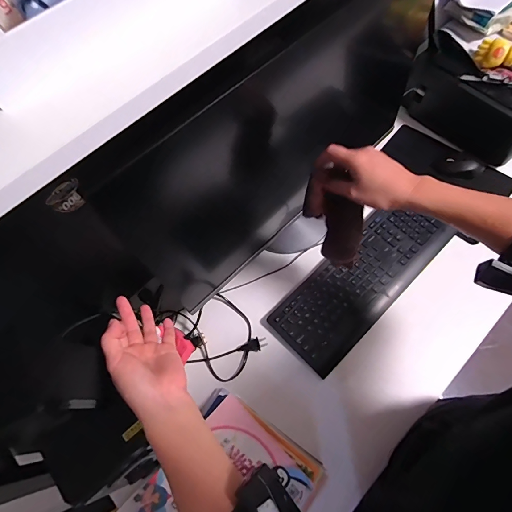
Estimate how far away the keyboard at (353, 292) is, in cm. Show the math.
Opposite edges: (419, 214), (293, 351)
Real span ≈ 36.8 cm
Span in pixels = sqrt((419 - 293)^2 + (351 - 214)^2) = 186 px
Focal length ≈ 340 px
Depth = focal length * real span / span in pixels = 340 * 36.8 / 186 = 67.3 cm
